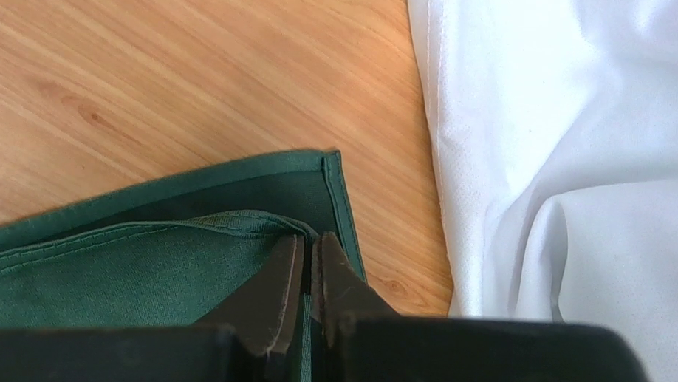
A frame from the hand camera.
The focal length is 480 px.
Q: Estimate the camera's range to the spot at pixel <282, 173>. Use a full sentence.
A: Looking through the camera, the spot at pixel <282, 173> is about 0.184 m away.
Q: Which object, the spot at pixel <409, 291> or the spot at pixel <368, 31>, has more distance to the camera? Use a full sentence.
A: Looking at the spot at pixel <409, 291> and the spot at pixel <368, 31>, the one further back is the spot at pixel <409, 291>.
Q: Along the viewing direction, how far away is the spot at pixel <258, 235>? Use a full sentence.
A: Relative to the camera, the spot at pixel <258, 235> sits at a depth of 0.182 m.
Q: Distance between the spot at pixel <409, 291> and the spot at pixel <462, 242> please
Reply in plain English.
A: Straight-line distance, the spot at pixel <409, 291> to the spot at pixel <462, 242>: 0.033 m.
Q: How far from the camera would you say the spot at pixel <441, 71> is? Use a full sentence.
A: Relative to the camera, the spot at pixel <441, 71> sits at a depth of 0.204 m.
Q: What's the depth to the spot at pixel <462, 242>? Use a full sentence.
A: Judging by eye, the spot at pixel <462, 242> is 0.221 m from the camera.
